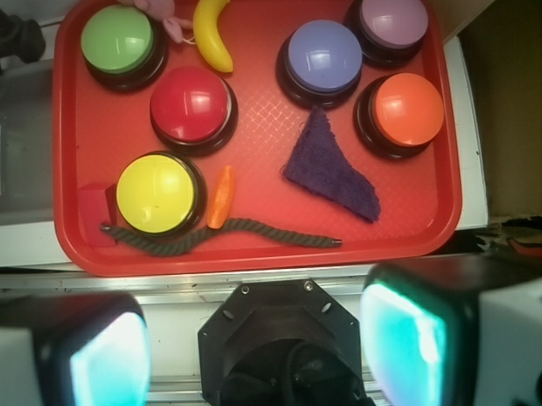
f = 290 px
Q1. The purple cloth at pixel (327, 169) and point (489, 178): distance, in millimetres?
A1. around 186 millimetres

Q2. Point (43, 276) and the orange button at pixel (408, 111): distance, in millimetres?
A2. around 398 millimetres

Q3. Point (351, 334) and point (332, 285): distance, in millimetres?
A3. around 48 millimetres

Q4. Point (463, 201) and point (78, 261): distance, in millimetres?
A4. around 402 millimetres

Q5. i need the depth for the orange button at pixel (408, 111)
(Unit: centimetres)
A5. around 26.2 centimetres

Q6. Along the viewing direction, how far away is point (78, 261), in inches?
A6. around 10.4 inches

